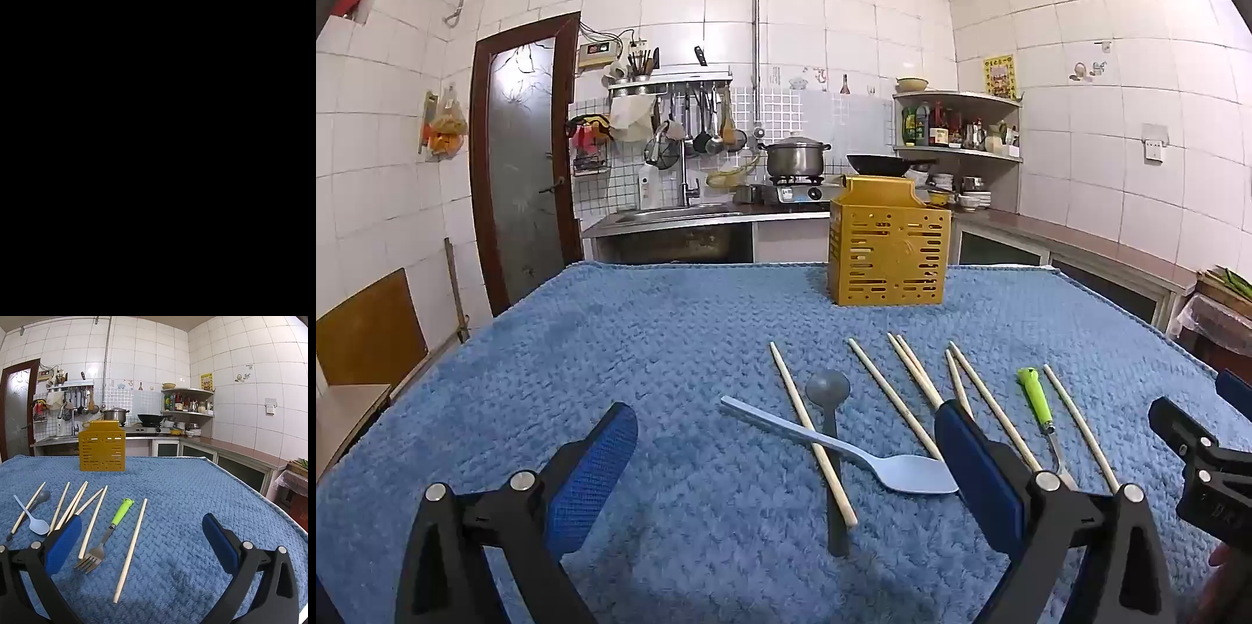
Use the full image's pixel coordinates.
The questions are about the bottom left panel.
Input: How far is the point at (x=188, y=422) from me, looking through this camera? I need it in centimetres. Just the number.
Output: 218.9
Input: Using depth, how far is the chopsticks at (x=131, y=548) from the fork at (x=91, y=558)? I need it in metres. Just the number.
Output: 0.058
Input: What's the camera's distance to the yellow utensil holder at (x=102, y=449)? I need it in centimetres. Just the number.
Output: 43.5
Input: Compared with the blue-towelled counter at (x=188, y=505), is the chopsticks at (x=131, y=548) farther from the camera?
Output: No.
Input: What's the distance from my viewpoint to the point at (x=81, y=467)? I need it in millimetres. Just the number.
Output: 438
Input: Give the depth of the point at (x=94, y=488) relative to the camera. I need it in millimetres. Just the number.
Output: 339
